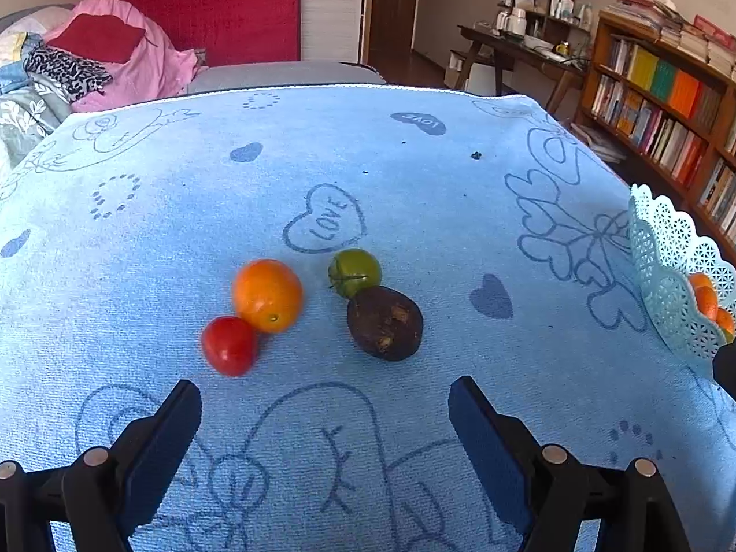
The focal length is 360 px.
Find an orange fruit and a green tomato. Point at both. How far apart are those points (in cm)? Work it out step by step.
Orange fruit: pixel (265, 288), depth ≈ 17.1 cm
Green tomato: pixel (355, 270), depth ≈ 19.0 cm
Offset across the image ≈ 4.6 cm
Depth offset = 19.0 - 17.1 = 1.9 cm
Total distance = sqrt(offset across the image^2 + depth offset^2) = sqrt(4.6^2 + 1.9^2) = 5.0 cm
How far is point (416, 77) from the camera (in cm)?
317.7
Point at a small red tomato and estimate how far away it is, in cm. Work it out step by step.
Position in the image: (227, 341)
Edges: (229, 316), (229, 375)
Size in pixels = 375 - 316 = 59 px
True size ≈ 2.8 cm
Distance = focal length * true size / size in pixels = 360 * 2.8 / 59 = 17.1 cm
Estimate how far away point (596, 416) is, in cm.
15.1
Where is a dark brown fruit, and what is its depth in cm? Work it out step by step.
Position in the image: (384, 319)
Edges: (347, 310), (421, 337)
Size in pixels = sqrt((421 - 347)^2 + (337 - 310)^2) = 79 px
True size ≈ 3.9 cm
Distance = focal length * true size / size in pixels = 360 * 3.9 / 79 = 17.8 cm
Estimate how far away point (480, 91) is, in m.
2.326
